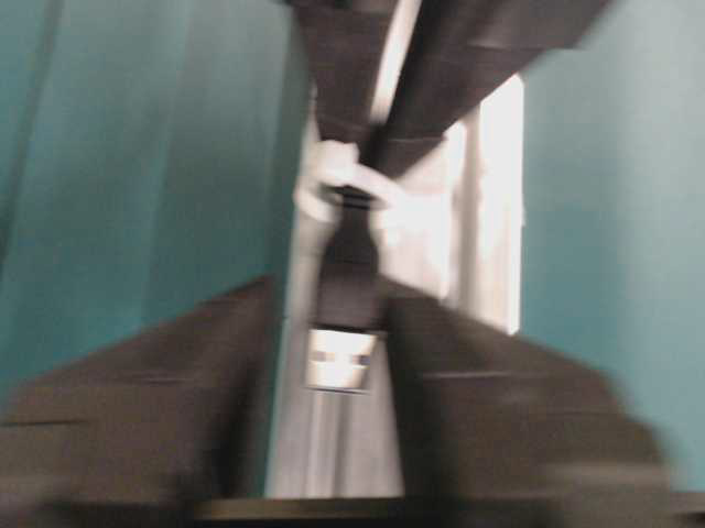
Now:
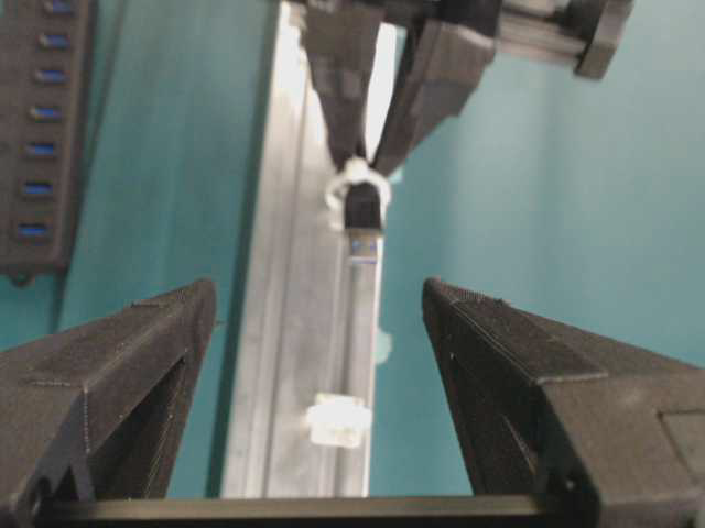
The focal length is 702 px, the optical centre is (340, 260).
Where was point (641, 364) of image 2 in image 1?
on the gripper
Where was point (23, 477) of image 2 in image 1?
on the gripper
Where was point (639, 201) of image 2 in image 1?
out of view
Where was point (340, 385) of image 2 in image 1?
out of view
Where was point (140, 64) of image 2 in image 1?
[41, 296]
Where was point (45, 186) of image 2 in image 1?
out of view
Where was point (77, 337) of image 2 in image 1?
on the gripper
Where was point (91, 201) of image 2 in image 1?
out of view
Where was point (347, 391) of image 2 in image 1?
out of view
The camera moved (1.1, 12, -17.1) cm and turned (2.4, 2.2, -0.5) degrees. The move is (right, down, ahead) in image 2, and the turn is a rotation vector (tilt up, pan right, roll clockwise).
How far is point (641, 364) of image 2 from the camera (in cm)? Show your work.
Match in image 1: it moves with the camera, so can't triangulate
Estimated depth ~ 8.8 cm
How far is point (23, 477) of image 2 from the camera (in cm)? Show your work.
Match in image 1: it moves with the camera, so can't triangulate
Estimated depth ~ 6.8 cm
